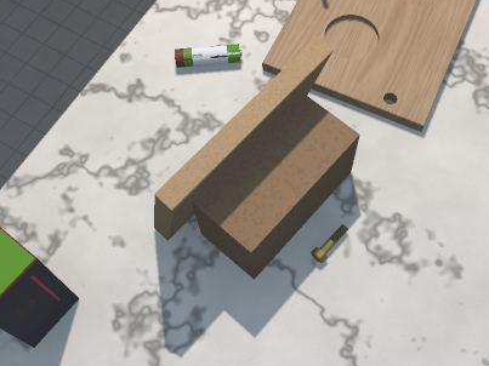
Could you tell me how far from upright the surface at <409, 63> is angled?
90°.
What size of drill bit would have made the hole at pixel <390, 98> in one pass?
1.0 cm.
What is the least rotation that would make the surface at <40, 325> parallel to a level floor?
90°.
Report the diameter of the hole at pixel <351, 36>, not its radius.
4.3 cm.
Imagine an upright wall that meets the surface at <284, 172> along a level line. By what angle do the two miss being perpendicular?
0°.
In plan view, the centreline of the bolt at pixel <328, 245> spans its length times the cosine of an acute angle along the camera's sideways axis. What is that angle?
46°.
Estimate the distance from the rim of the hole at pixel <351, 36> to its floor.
0.5 cm.
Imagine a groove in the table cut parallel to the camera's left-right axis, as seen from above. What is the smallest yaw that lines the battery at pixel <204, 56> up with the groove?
5°.
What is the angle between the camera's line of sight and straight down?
24°.
